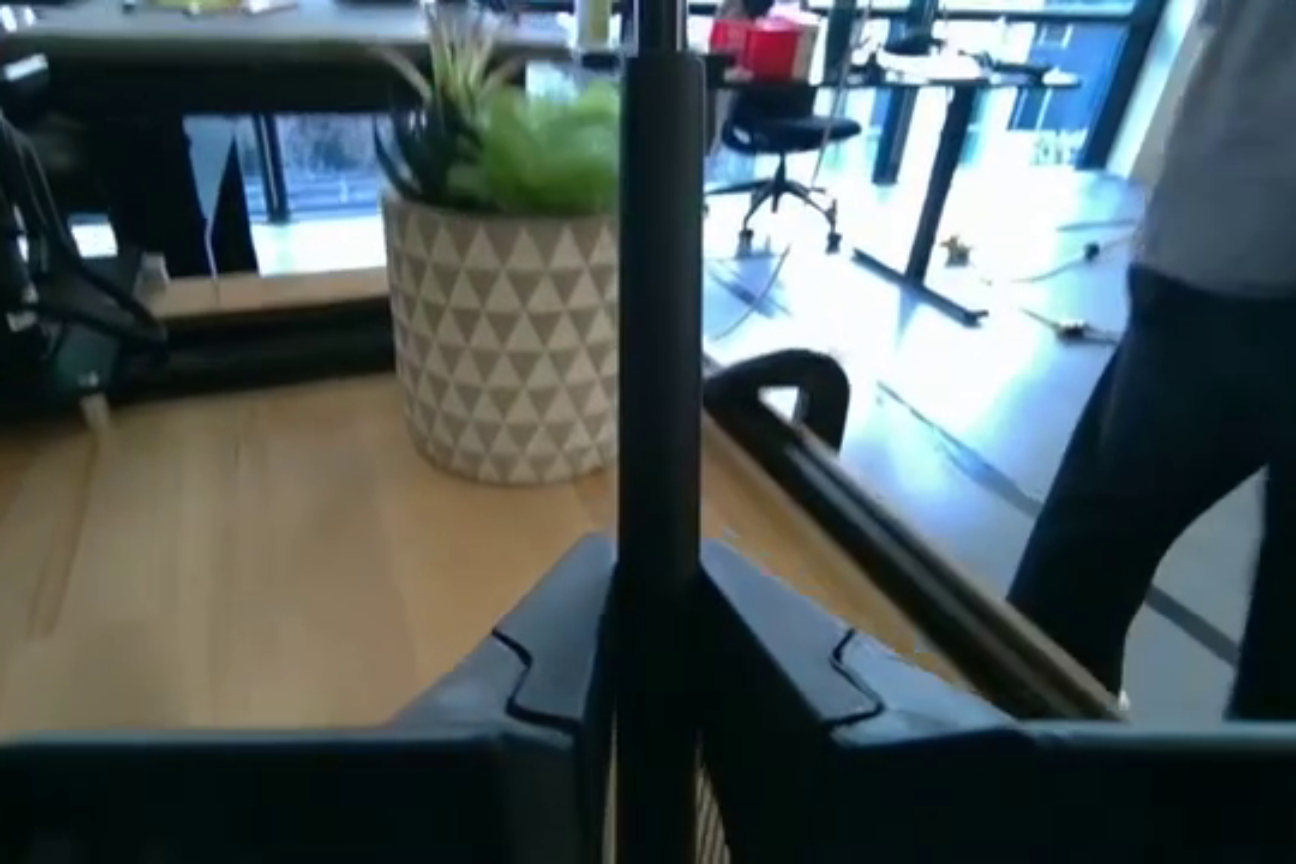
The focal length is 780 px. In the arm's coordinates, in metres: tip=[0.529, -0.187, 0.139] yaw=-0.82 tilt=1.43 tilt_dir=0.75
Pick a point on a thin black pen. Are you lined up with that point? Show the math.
Thin black pen: at (658, 361)
Where the gripper would land if lowered straight down: (659, 565)
Error right in the image ≈ -0.004 m
Error up in the image ≈ -0.006 m, ignoring height (the point only appears above the landing spot because of the viewpoint)
Image right, in the arm's axes = (cos(yaw), sin(yaw)) = (cos(-0.82), sin(-0.82)) = (0.682, -0.731)
Image up, in the arm's axes = (-sin(yaw), cos(yaw)) = (0.731, 0.682)
Move = error right × image right + error up × image up = -0.004 × (0.682, -0.731) + (-0.006) × (0.731, 0.682) = (-0.007, -0.001) m
Goal = tip + move = (0.529, -0.187) + (-0.007, -0.001) = (0.522, -0.188) m
Distance to move = √((-0.007)² + (-0.001)²) = 0.007 m
Lined up (within 0.02 m)? 0.007 < 0.02, so yes
